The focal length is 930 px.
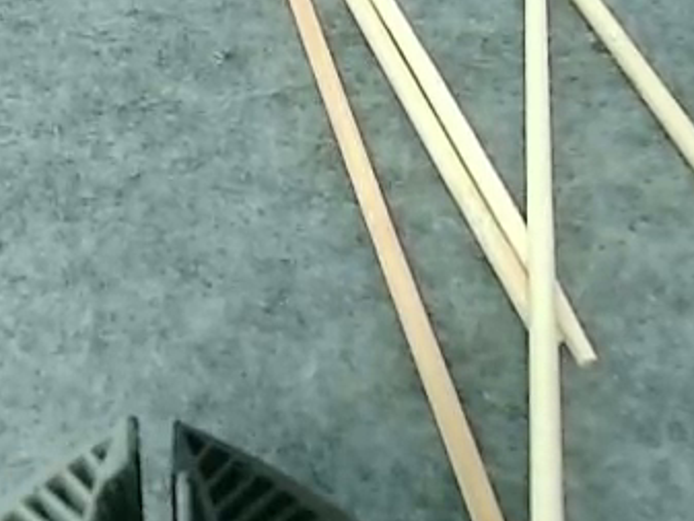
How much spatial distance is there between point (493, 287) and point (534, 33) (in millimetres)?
80

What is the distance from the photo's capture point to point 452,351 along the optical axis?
0.204 metres

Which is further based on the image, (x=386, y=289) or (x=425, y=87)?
(x=425, y=87)

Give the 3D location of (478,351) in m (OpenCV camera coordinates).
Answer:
(0.028, 0.020, 0.205)

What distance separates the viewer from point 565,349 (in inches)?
8.18

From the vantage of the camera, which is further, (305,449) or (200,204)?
(200,204)

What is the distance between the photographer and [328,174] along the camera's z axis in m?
0.226

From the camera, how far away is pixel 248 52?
0.244 m

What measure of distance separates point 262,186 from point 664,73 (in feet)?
0.370

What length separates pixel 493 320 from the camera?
0.209m

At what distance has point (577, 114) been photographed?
0.246m

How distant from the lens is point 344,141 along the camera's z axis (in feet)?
0.749

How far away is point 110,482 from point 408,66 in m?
0.163

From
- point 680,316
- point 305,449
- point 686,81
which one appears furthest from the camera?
point 686,81

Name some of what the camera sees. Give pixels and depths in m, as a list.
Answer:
- chopsticks (406, 285): 0.208 m

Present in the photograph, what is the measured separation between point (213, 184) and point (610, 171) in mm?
97

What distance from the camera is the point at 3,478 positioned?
0.175 m

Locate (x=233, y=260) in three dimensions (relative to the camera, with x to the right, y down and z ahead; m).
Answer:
(-0.026, 0.000, 0.209)
